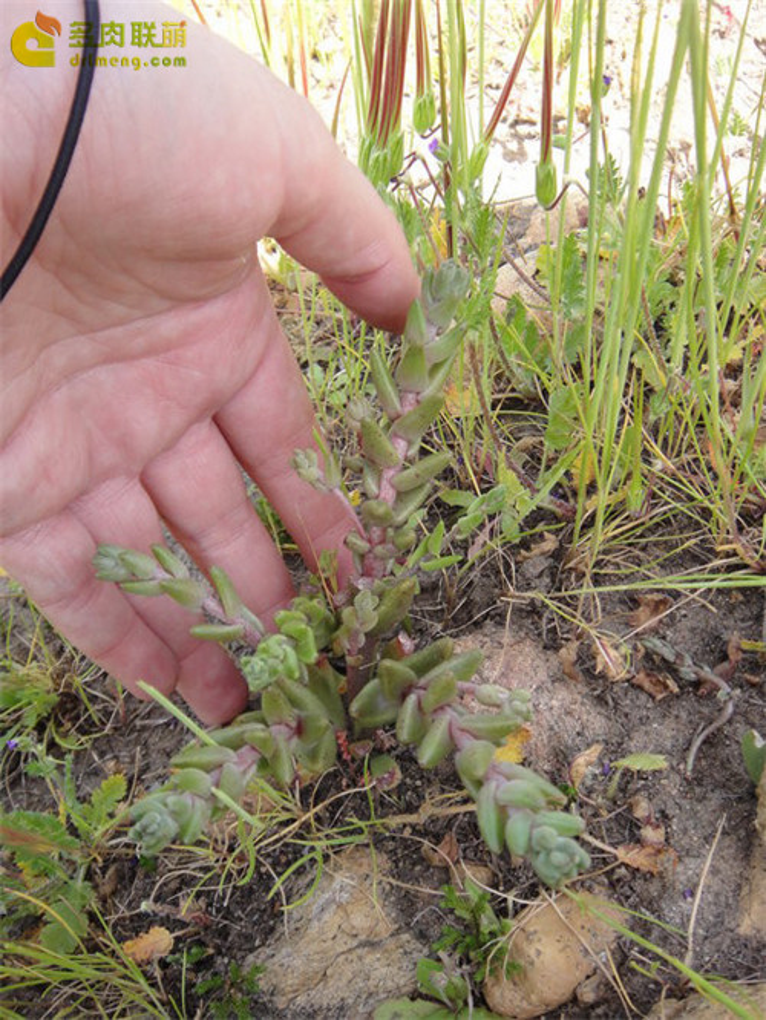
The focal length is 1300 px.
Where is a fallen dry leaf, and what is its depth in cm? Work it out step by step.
Location: (647, 858)
Opposite edges: (616, 852), (677, 861)
Span in the image = √((677 - 616)² + (861 - 852)²) = 62 px
Actual span ≈ 1.4 cm
Distance = focal length · actual span / span in the image = 1300 · 1.4 / 62 = 29.4 cm
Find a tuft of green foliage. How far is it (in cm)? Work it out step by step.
Location: (362, 634)
Opposite edges: (371, 772), (431, 271)
Span in the image = √((431 - 371)² + (772 - 271)²) = 505 px
Actual span ≈ 11.8 cm
Distance = focal length · actual span / span in the image = 1300 · 11.8 / 505 = 30.4 cm
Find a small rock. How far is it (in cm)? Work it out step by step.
Location: (549, 956)
Opposite edges: (498, 1013), (601, 899)
Span in the image = √((601 - 498)² + (1013 - 899)²) = 154 px
Actual span ≈ 3.4 cm
Distance = focal length · actual span / span in the image = 1300 · 3.4 / 154 = 28.7 cm
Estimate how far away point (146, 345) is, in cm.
33.3
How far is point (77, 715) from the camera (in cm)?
36.9
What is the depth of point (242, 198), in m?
0.297
